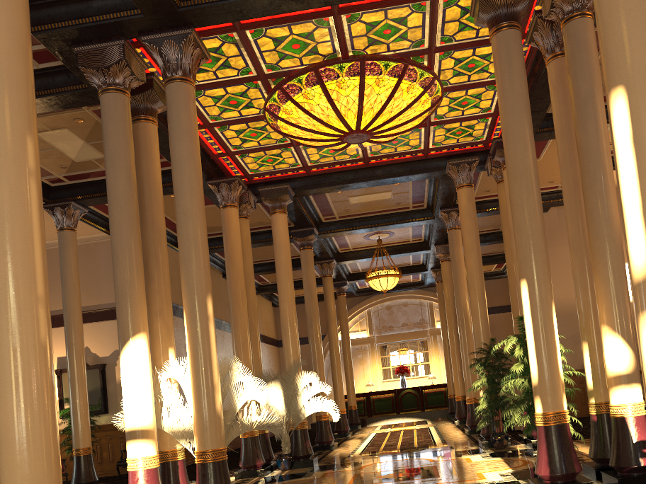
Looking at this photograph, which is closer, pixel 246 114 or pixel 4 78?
pixel 4 78

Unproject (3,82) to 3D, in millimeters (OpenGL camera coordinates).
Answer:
(-2012, 973, -4258)

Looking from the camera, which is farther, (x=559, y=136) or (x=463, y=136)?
(x=463, y=136)

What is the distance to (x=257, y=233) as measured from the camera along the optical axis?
1767 centimetres

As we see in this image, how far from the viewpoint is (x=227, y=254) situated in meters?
12.5

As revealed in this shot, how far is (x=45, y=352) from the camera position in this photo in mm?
3937

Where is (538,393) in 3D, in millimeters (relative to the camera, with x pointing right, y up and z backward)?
(2420, -1662, -6544)

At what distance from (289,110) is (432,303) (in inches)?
776

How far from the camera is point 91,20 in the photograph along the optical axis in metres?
7.76

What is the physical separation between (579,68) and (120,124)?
5421 millimetres

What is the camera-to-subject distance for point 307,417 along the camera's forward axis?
92.5ft

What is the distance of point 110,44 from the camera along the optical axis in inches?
316

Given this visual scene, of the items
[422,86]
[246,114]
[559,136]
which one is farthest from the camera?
[246,114]

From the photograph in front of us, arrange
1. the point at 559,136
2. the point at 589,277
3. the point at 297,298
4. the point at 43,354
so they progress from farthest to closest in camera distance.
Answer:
the point at 297,298
the point at 559,136
the point at 589,277
the point at 43,354

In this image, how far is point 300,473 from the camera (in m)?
11.0

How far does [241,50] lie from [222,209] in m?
4.23

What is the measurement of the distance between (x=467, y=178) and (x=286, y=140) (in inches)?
149

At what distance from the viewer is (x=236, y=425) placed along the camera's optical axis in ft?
24.6

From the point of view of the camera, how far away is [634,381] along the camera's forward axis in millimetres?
6376

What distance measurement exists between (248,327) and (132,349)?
5049mm

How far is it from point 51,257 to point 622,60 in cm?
1603

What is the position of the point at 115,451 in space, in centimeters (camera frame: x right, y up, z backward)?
(-526, -535, -1548)

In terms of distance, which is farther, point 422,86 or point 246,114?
point 246,114
